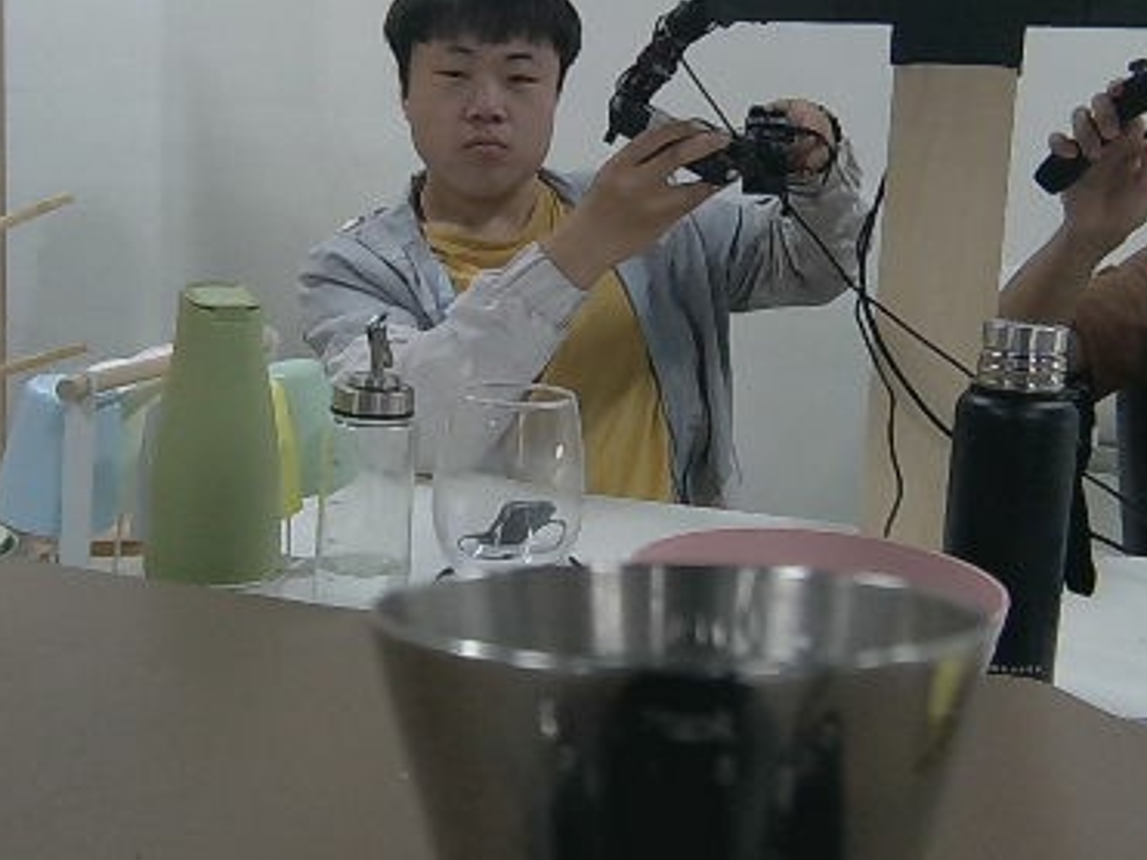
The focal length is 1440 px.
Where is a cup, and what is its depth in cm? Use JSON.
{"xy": [508, 496], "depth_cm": 68.0}
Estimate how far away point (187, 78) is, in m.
2.695
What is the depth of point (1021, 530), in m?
0.823
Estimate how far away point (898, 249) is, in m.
1.139
